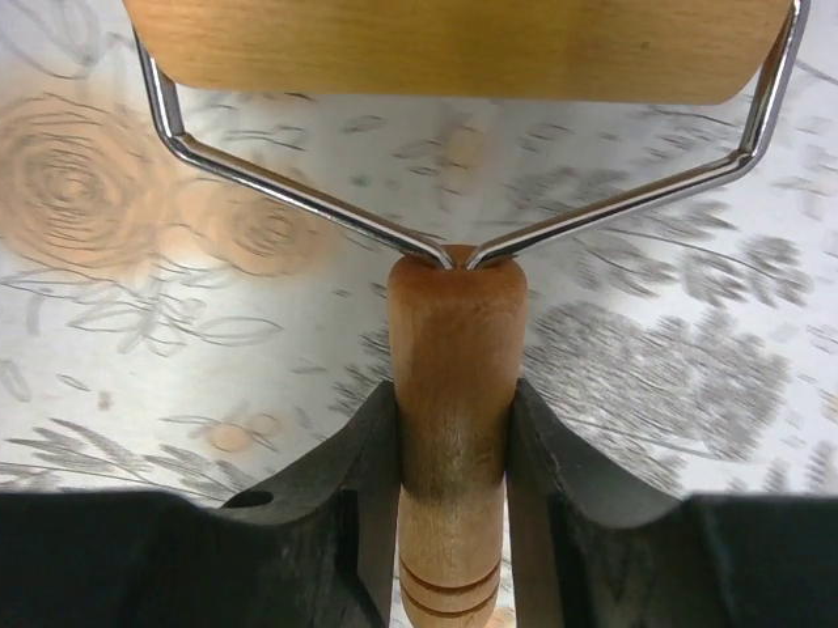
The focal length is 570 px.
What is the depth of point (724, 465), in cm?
21.4
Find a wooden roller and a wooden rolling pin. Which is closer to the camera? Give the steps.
Wooden roller: at (612, 51), depth ≈ 8.3 cm
Wooden rolling pin: at (457, 308), depth ≈ 10.4 cm
Compare the depths: 8.3 < 10.4
Closer: wooden roller
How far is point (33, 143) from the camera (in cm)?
12.1
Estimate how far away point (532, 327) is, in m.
0.168
